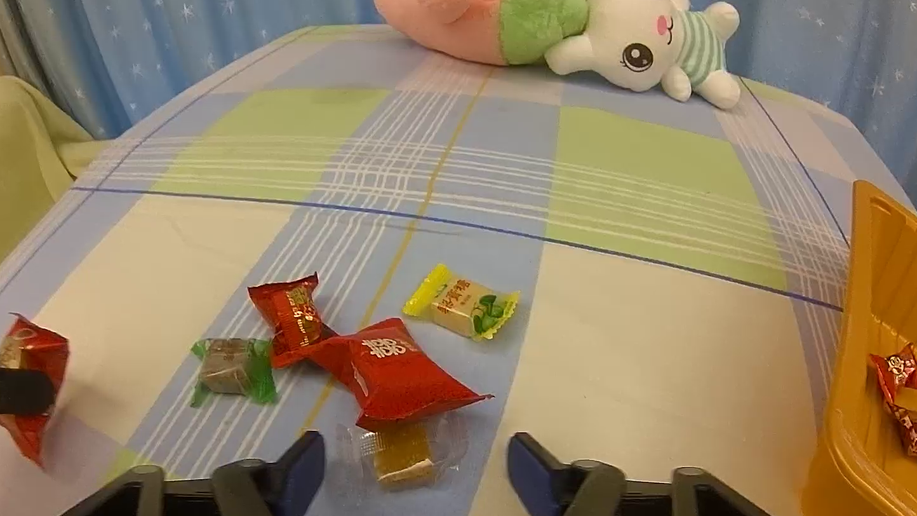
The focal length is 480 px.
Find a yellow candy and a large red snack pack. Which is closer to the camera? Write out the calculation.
Yellow candy: at (461, 311), depth ≈ 20.1 cm
Large red snack pack: at (401, 375), depth ≈ 16.4 cm
Compare the depths: 16.4 < 20.1
Closer to the camera: large red snack pack
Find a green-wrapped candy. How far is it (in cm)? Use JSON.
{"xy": [233, 375], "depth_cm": 18.9}
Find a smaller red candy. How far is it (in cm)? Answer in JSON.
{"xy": [290, 318], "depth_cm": 20.1}
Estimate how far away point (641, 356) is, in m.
0.191
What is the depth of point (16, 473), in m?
0.174
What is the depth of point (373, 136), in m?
0.332
